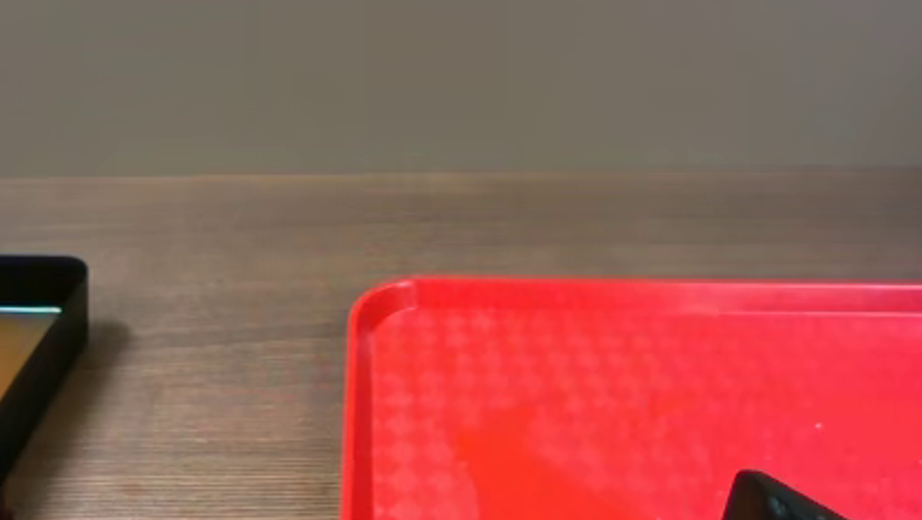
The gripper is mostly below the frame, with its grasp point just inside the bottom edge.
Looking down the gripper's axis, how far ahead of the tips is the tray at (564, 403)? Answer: Around 0.224 m.
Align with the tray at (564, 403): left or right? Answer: Right.
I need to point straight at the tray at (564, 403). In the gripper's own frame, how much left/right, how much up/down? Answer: Right by 0.101 m; down by 0.154 m.
